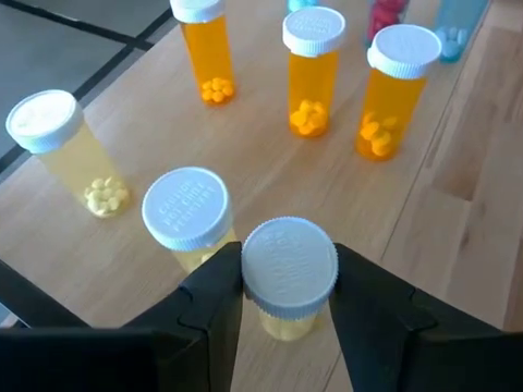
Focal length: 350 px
[request] need width of the cap at pixel (x=289, y=250)
[inches] Just the number.
[reply] 1.0
[request] What distance is there between the cap at pixel (x=289, y=250) and the yellowish medicine bottle at pixel (x=49, y=130)? [inches] Just the number.
[reply] 4.0
[request] Please report the distance between the lens and the cap at pixel (x=289, y=250). [inches] Just the number.
[reply] 3.7
